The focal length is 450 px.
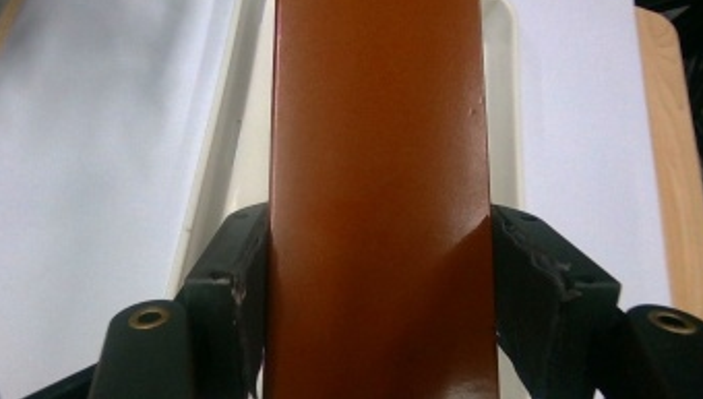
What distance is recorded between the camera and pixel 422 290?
83 mm

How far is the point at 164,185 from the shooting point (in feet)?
0.90

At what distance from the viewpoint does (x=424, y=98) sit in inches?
3.57

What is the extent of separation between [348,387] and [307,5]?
0.250ft

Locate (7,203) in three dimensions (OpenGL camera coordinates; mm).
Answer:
(-196, -2, -247)

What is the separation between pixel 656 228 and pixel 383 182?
14.77 inches

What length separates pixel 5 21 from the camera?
0.926ft

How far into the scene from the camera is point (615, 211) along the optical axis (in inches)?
14.42

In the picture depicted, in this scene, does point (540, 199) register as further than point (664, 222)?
No

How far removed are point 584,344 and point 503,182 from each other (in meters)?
0.26

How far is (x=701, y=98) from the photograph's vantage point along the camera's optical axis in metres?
1.11

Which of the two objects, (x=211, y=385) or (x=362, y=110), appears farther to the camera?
(x=362, y=110)

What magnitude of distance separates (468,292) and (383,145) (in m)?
0.03

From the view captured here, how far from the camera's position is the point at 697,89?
1088mm

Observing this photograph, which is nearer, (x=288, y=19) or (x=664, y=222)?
(x=288, y=19)

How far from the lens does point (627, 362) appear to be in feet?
0.21

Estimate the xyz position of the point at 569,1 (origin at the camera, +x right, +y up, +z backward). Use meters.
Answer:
(0.204, 0.186, -0.435)

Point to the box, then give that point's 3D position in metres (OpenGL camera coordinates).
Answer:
(377, 228), at (0.005, -0.005, -0.085)
